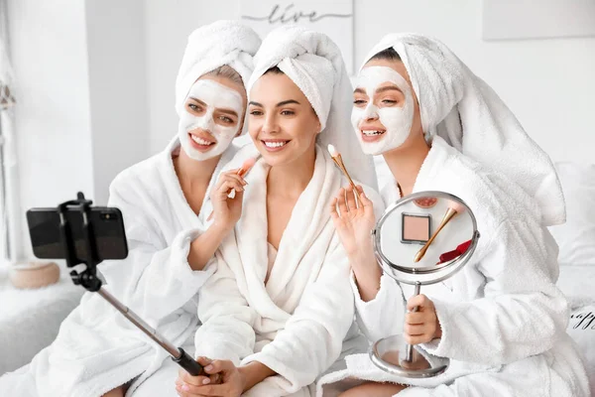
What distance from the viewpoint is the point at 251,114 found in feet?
4.46

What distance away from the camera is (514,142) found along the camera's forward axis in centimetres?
124

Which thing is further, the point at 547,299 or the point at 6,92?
the point at 6,92

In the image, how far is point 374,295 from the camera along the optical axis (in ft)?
4.15

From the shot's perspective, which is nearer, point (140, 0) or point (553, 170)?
point (553, 170)

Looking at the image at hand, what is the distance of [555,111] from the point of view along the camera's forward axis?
2.56 m

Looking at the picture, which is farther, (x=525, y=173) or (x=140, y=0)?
(x=140, y=0)

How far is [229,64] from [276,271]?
453 mm

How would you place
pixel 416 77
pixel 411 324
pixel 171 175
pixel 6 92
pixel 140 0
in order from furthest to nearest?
pixel 140 0 → pixel 6 92 → pixel 171 175 → pixel 416 77 → pixel 411 324

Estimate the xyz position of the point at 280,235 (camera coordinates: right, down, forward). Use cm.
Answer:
(-4, 8, 141)

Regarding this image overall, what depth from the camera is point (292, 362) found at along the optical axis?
120 centimetres

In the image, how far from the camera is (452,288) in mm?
1212

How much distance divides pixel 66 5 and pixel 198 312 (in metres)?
1.38

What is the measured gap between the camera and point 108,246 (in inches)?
31.3

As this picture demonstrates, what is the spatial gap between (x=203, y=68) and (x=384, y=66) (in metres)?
0.41

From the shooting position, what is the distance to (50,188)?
2320 mm

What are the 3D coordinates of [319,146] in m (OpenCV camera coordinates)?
(0.05, -0.11, 1.46)

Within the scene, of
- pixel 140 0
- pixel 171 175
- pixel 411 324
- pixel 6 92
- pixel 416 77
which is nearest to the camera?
pixel 411 324

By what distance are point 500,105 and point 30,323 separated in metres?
1.44

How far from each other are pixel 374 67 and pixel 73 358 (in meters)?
0.81

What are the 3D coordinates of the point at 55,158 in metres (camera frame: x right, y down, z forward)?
(-0.84, -0.14, 2.30)

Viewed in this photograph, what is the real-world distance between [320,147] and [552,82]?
147cm

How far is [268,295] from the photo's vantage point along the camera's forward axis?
1.33 m
